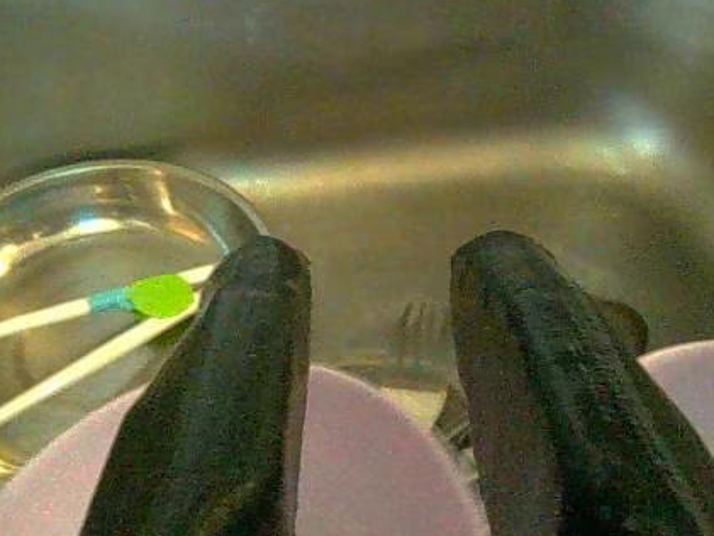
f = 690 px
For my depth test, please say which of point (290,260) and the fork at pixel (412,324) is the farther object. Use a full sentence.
Looking at point (290,260) and the fork at pixel (412,324), the one further back is the fork at pixel (412,324).
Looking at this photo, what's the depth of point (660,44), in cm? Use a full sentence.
Point (660,44) has a depth from the camera of 30.0 cm.
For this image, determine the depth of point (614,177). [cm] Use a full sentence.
The range from the camera to point (614,177) is 34.3 cm.
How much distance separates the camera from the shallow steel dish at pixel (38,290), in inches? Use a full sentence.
The distance between the lens and the shallow steel dish at pixel (38,290) is 11.2 in.
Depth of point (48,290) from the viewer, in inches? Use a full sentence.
The z-distance from the camera to point (48,290) is 11.3 in.
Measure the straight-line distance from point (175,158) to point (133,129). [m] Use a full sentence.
A string stretched from point (175,158) to point (133,129) would measure 0.024 m.
